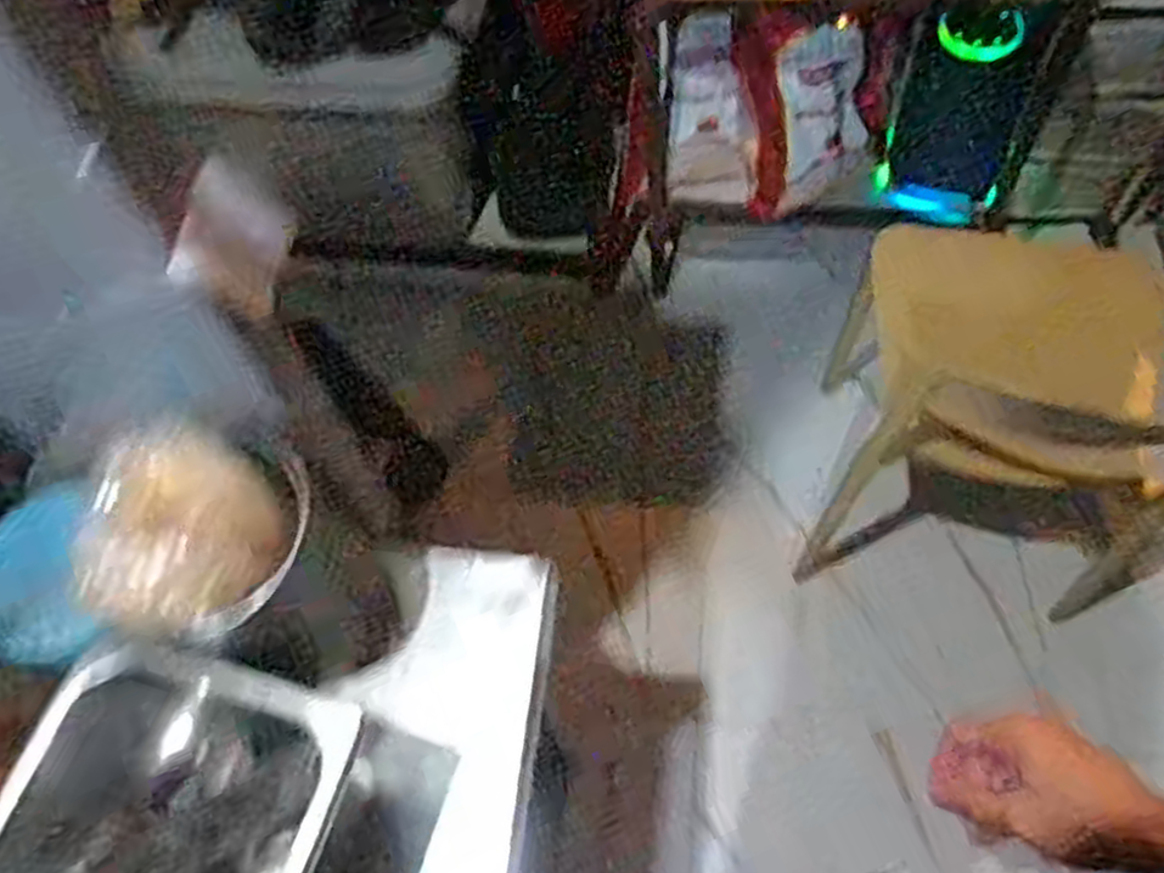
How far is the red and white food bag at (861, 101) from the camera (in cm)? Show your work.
Edges: (775, 8), (775, 220)
Real size ~ 34.2 cm
Size in the image = 220 - 8 = 212 px
Focal length ~ 930 px
Distance = focal length * real size / size in the image = 930 * 34.2 / 212 = 150.0 cm
